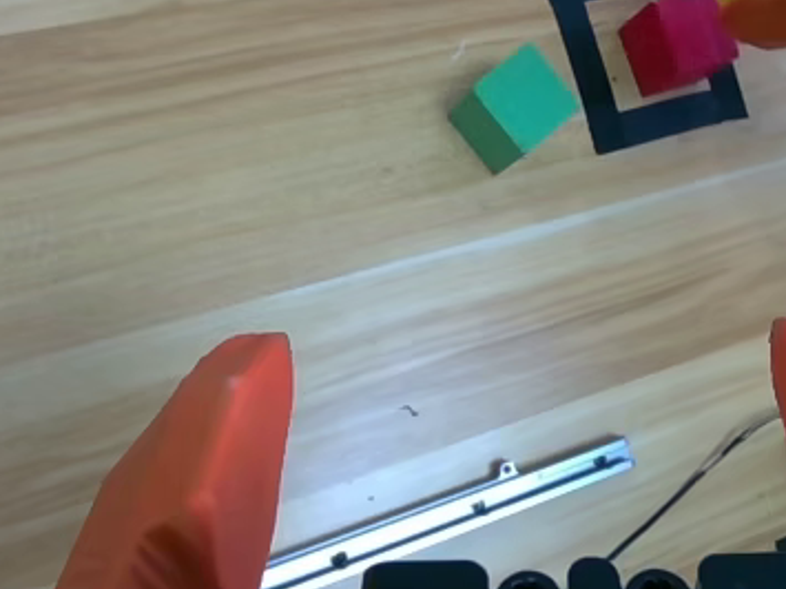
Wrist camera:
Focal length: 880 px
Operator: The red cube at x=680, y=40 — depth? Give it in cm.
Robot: 43.5
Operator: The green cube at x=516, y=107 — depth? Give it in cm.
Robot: 40.5
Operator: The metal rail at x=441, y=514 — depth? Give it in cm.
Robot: 40.5
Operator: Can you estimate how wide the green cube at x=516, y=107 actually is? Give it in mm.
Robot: 55
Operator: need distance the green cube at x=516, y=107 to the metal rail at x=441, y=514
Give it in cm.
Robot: 19.2
